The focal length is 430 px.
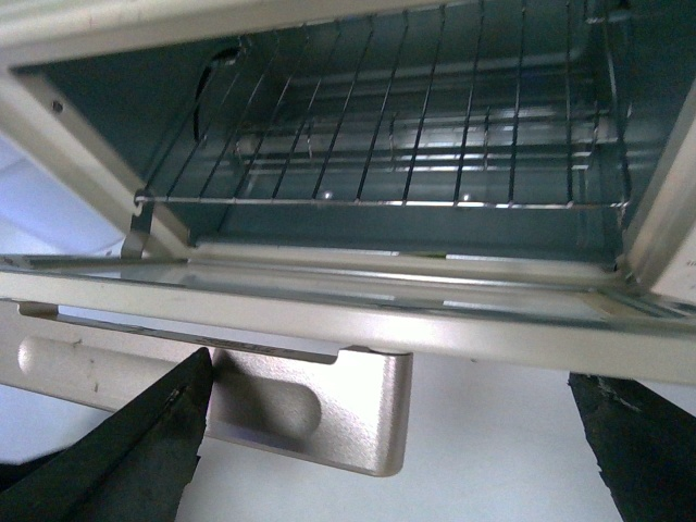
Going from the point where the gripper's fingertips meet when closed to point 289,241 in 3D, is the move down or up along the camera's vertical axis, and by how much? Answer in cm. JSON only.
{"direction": "up", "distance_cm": 3.8}

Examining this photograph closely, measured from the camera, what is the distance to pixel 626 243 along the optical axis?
0.186m

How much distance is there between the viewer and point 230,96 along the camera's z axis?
12.07 inches

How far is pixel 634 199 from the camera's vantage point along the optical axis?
0.186 meters

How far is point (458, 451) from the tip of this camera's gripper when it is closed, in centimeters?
15.0

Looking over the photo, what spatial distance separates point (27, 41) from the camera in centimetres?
14.0

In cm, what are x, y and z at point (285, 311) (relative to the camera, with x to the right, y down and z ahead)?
(-1.4, 1.0, 9.3)

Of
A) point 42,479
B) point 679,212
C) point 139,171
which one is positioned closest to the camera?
point 42,479

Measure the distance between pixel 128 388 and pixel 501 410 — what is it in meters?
0.186

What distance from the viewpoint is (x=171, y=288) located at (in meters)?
0.105

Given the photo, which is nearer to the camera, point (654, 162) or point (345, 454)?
point (345, 454)

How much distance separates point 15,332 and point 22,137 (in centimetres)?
14.0

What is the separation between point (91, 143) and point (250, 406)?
0.204m

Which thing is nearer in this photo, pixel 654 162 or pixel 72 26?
pixel 72 26

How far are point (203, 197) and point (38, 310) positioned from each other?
7.08 inches

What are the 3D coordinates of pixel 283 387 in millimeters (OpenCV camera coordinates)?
(-14, 27, 96)

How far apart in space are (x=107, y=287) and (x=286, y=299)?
0.051m

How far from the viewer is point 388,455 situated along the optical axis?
8.8 cm

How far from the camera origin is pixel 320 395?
0.093 metres

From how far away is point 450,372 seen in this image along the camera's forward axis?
244mm

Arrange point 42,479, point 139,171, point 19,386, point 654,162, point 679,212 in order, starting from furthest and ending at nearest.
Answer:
point 139,171 > point 654,162 > point 679,212 > point 19,386 > point 42,479

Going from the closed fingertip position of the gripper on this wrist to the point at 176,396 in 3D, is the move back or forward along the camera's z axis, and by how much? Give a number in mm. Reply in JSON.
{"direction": "back", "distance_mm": 18}

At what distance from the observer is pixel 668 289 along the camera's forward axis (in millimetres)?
153

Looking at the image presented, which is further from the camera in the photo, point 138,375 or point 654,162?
point 654,162

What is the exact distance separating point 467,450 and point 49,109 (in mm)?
270

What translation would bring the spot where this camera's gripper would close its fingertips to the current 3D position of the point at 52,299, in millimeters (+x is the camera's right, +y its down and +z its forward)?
(-88, -13, 15)

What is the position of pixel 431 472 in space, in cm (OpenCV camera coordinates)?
(4.2, 10.6, 22.0)
